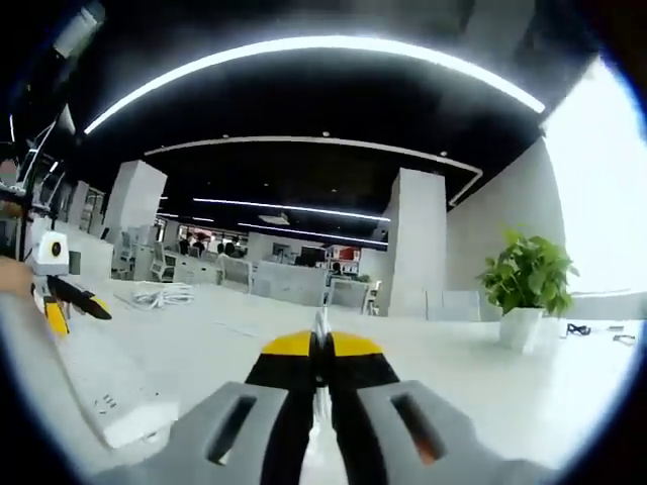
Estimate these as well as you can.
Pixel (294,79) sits 1.92 m from the camera.
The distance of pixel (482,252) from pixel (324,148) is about 3.00 m.
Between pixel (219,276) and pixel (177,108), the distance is 2.63 m.
